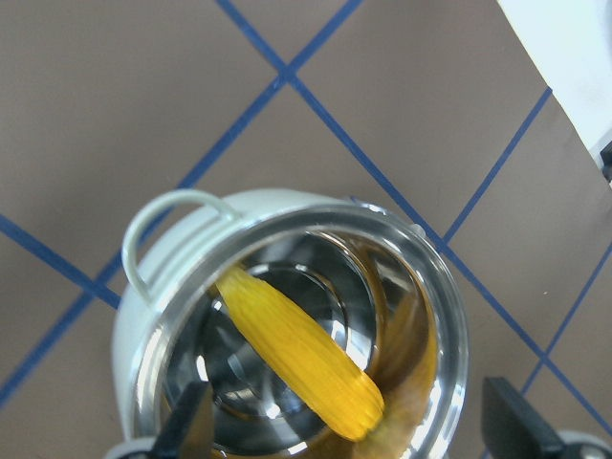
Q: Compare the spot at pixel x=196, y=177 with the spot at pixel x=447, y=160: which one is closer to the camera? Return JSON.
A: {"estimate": "spot at pixel x=196, y=177"}
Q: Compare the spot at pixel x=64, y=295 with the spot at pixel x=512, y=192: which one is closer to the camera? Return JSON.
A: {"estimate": "spot at pixel x=64, y=295"}
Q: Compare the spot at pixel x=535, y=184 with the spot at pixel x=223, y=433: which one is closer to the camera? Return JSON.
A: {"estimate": "spot at pixel x=223, y=433"}
